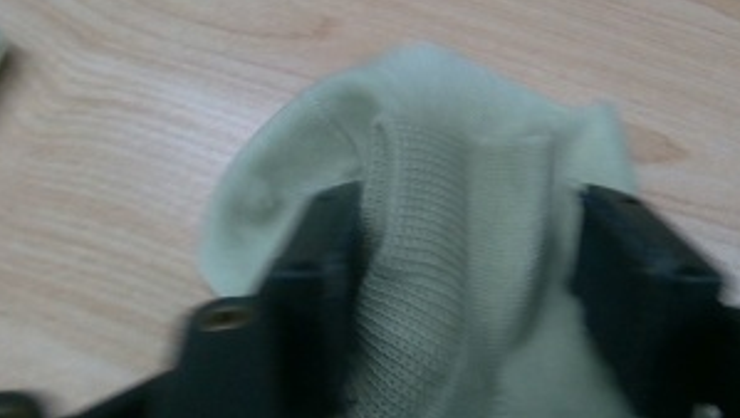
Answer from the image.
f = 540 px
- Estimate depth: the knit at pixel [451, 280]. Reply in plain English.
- In camera coordinates, the knit at pixel [451, 280] has a depth of 87 mm.
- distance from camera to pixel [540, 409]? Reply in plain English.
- Pixel [540, 409] sits 82 mm from the camera.
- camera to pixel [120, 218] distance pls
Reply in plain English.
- Seen from the camera, pixel [120, 218] lies at a depth of 122 mm.
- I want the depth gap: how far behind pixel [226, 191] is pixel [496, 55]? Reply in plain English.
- Relative to pixel [226, 191], pixel [496, 55] is further back by 34 mm.
